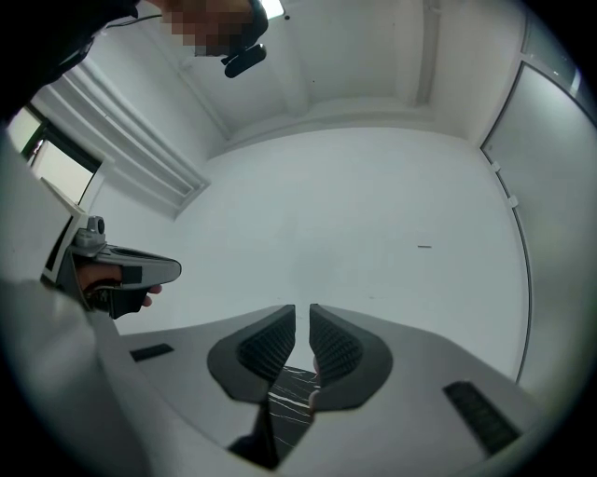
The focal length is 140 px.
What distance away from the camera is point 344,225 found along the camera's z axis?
29.90 inches

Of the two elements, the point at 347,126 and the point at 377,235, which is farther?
the point at 347,126

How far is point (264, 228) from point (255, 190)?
0.36m

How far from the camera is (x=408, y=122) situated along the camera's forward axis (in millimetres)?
1136

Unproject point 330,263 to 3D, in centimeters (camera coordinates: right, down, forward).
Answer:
(15.9, 14.1, 71.8)

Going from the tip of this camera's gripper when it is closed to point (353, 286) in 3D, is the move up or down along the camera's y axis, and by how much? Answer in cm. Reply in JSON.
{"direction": "down", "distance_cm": 19.4}

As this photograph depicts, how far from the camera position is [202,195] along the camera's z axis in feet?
4.20

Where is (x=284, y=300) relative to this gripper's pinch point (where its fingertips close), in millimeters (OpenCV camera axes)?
(-75, 296, 617)

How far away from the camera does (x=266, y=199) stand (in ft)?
3.22

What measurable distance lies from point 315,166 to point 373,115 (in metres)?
1.21

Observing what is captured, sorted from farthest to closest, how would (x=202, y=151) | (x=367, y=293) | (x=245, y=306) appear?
(x=202, y=151)
(x=245, y=306)
(x=367, y=293)

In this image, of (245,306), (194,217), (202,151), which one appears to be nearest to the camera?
(245,306)

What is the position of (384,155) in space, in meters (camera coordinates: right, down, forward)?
(0.596, -0.573, 0.828)

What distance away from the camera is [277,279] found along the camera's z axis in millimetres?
773

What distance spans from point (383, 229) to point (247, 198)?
955 millimetres

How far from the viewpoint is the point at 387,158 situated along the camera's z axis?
0.81m

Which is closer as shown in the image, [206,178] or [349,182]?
[349,182]

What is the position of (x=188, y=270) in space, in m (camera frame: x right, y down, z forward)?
(-0.941, 0.292, 0.998)

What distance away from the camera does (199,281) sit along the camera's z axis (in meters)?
0.93

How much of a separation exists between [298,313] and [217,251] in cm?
72.9

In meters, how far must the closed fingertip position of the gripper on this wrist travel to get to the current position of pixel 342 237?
0.68

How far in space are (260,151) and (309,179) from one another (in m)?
0.68

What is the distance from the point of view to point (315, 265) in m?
0.74

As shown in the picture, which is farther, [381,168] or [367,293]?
[381,168]

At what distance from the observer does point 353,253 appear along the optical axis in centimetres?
69.9

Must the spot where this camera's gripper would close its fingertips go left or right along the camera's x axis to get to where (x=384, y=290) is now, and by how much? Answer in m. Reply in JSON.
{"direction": "right", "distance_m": 0.411}

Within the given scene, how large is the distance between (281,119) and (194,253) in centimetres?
190.0
